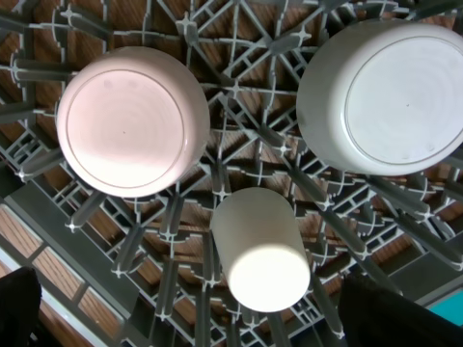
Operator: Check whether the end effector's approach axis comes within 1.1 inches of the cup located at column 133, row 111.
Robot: no
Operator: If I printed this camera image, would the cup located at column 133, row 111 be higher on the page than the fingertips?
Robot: Yes.
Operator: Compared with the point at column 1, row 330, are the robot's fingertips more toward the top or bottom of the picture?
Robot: The robot's fingertips are nearer the top of the picture than the point at column 1, row 330.
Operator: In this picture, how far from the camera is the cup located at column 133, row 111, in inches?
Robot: Maybe 8.1 inches.
